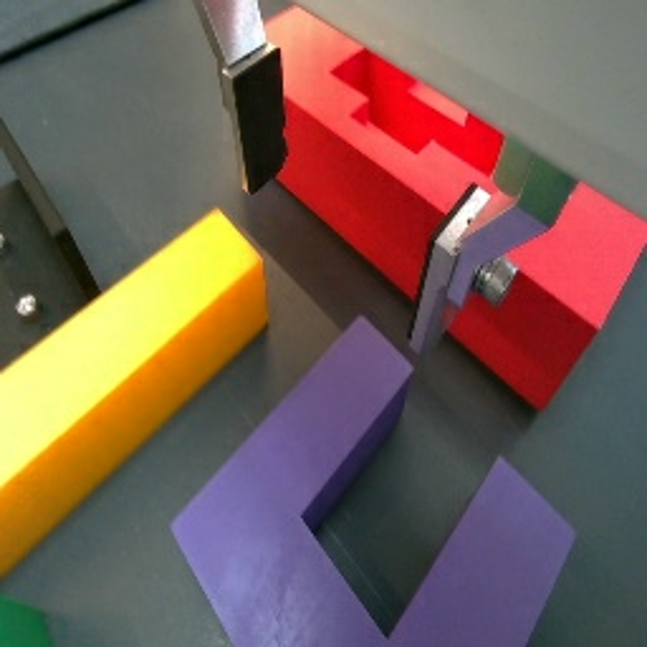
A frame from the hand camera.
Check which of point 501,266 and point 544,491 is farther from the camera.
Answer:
Point 544,491, I'd say.
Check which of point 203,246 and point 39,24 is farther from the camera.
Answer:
Point 39,24, I'd say.
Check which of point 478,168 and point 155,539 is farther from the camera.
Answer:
Point 478,168, I'd say.
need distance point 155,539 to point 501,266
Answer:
Somewhere around 15 cm.
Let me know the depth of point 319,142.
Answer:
It's roughly 21 cm from the lens.
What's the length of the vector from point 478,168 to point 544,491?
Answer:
Around 13 cm, point to point.
